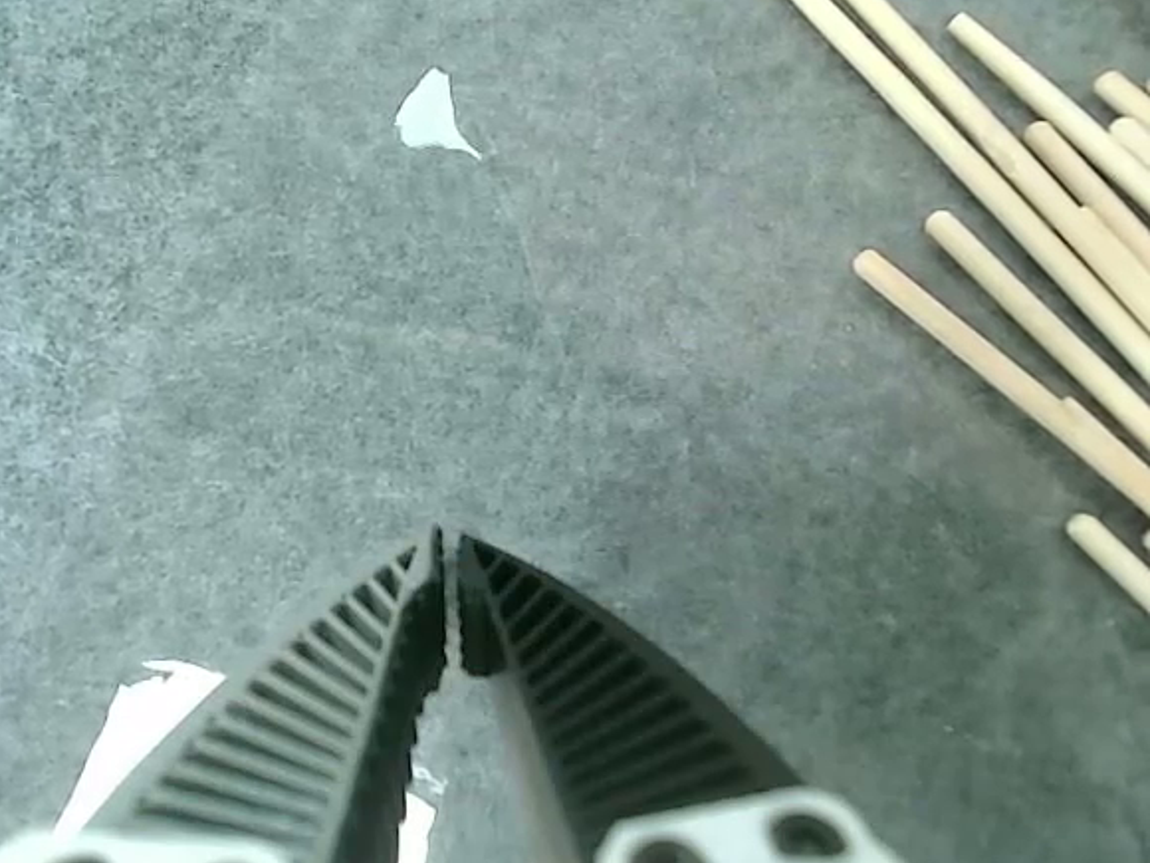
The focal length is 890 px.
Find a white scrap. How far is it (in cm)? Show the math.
Position in the image: (433, 114)
Edges: (399, 136), (454, 114)
Span in pixels = √((454 − 399)² + (136 − 114)²) = 59 px
Physical span ≈ 1.4 cm
Distance from the camera = focal length × physical span / span in pixels = 890 × 1.4 / 59 = 21.1 cm
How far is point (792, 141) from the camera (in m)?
0.20
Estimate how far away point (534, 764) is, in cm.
9.0
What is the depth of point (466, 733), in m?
0.18
